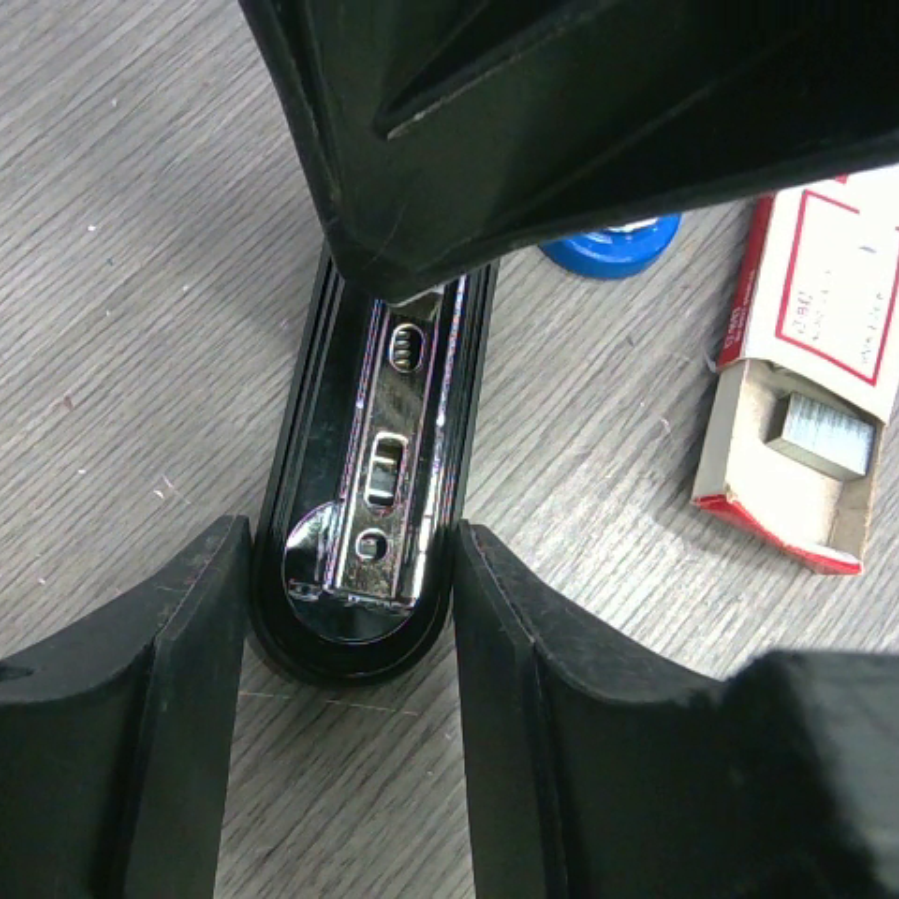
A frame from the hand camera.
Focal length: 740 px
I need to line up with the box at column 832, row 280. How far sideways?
It's 10.8 cm to the right.
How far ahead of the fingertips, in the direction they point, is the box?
About 5.1 cm.
